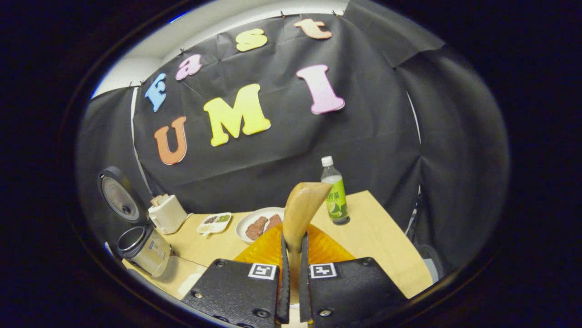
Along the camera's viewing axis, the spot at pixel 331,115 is 617 millimetres out.
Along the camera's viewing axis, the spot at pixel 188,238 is 439 millimetres out.
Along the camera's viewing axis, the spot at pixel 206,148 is 715 millimetres out.
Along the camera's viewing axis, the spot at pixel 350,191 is 690 millimetres out.
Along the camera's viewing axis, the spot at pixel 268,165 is 708 millimetres out.
